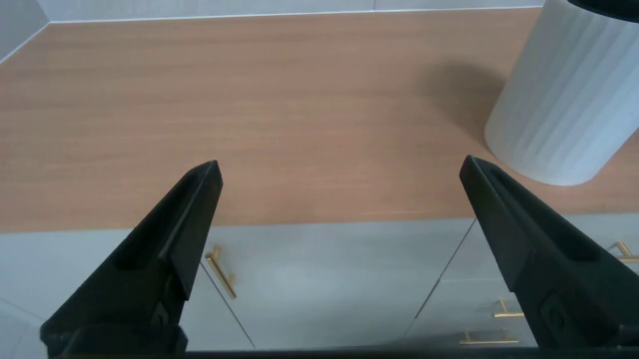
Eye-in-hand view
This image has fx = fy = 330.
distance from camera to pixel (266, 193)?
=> Approximately 0.411 metres.
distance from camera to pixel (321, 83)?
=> Approximately 0.574 metres.
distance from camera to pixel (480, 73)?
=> Approximately 0.600 metres.
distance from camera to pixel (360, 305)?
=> Approximately 0.731 metres.
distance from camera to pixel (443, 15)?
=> Approximately 0.774 metres.
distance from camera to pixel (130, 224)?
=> Approximately 0.378 metres.
